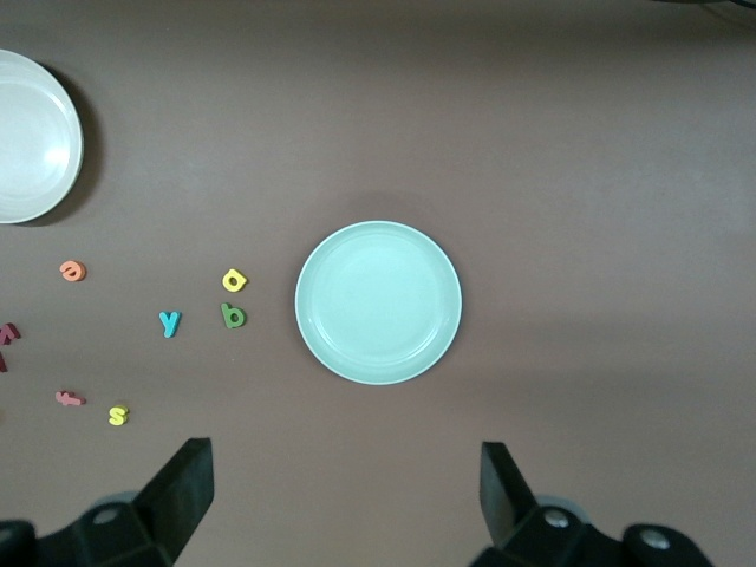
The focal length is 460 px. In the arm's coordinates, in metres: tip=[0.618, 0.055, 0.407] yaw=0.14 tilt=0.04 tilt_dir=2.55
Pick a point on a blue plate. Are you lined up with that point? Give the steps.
Blue plate: at (379, 294)
Going straight down, the gripper lands at: (379, 305)
Offset right in the image ≈ 0.000 m
Offset up in the image ≈ 0.013 m
Image right, in the arm's axes = (cos(yaw), sin(yaw)) = (cos(0.14), sin(0.14)) = (0.990, 0.140)
Image up, in the arm's axes = (-sin(yaw), cos(yaw)) = (-0.140, 0.990)
Move = offset right · image right + offset up · image up = 0.000 · (0.990, 0.140) + 0.013 · (-0.140, 0.990) = (-0.002, 0.013) m
Goal = tip + move = (0.618, 0.055) + (-0.002, 0.013) = (0.616, 0.068) m
Length of the move = √((-0.002)² + 0.013²) = 0.013 m
Lined up (within 0.02 m)? 0.013 < 0.02, so yes
